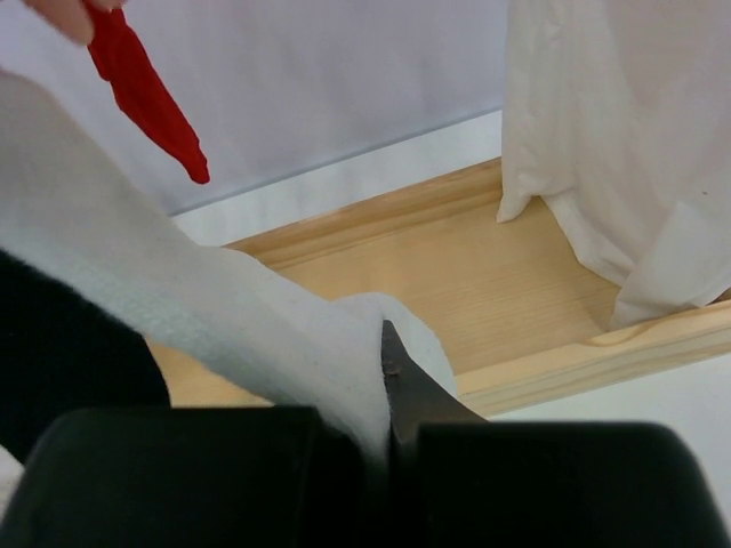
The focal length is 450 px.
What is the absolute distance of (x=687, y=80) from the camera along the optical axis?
9.39 inches

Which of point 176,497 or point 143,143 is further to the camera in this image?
point 143,143

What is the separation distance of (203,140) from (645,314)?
21.57 inches

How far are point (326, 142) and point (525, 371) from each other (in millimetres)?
438

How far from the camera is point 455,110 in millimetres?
615

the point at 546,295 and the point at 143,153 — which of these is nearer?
the point at 546,295

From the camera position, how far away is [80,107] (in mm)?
544

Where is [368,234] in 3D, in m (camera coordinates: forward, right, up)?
(0.490, -0.003, 0.044)

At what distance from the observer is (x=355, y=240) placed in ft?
1.616

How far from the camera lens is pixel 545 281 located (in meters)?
0.403

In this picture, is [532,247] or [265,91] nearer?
[532,247]

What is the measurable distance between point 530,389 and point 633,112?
0.667 feet

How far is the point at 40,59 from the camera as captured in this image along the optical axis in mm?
500

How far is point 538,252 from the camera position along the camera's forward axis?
0.425 meters

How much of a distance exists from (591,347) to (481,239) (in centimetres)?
17.6

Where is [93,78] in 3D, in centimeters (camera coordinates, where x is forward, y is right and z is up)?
(52.1, -32.9, 23.2)

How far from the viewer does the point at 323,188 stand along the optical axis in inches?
23.09

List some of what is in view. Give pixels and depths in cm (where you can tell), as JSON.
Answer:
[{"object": "hanging white cloth", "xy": [617, 137], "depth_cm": 31.8}, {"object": "red sock", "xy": [143, 86]}]
